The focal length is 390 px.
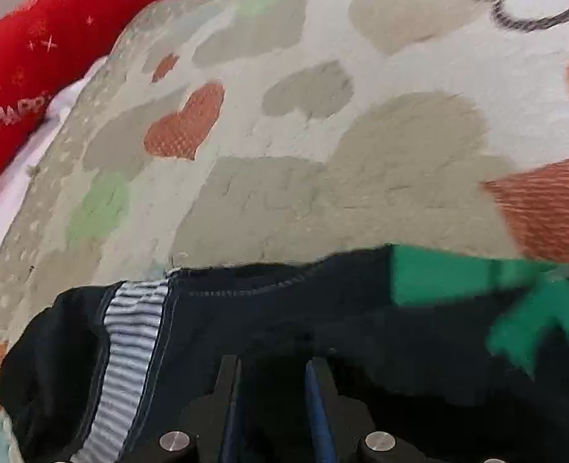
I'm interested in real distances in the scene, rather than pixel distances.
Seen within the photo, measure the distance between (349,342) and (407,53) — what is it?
201 mm

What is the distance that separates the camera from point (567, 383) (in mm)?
77

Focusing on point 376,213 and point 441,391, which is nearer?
point 441,391

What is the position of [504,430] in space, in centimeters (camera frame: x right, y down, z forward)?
(6.3, 5.4, 8.4)

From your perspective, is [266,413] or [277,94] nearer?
[266,413]

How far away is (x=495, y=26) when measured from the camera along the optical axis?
205 mm

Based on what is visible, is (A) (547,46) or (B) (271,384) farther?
(A) (547,46)

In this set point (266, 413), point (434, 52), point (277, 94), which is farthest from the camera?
point (277, 94)

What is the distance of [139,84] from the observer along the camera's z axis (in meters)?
0.407

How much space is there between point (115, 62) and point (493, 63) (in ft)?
1.617

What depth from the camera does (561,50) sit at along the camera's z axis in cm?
17.0

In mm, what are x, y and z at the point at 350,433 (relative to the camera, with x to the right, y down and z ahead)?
(15, 44, 76)

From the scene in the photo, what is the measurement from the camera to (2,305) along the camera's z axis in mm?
334

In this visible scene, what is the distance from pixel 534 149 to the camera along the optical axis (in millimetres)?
156

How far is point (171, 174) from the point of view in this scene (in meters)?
0.281

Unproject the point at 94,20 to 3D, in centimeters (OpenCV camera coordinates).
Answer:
(-31.3, -36.5, 52.3)

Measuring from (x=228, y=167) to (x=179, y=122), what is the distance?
0.097m

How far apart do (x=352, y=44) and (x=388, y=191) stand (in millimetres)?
140

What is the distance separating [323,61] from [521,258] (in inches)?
7.71

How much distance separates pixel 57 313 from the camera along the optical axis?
0.628 ft

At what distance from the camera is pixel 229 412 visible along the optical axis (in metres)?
0.083

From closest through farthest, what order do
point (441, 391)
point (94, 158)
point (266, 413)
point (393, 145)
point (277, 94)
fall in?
point (441, 391) < point (266, 413) < point (393, 145) < point (277, 94) < point (94, 158)

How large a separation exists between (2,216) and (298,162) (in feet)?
1.702
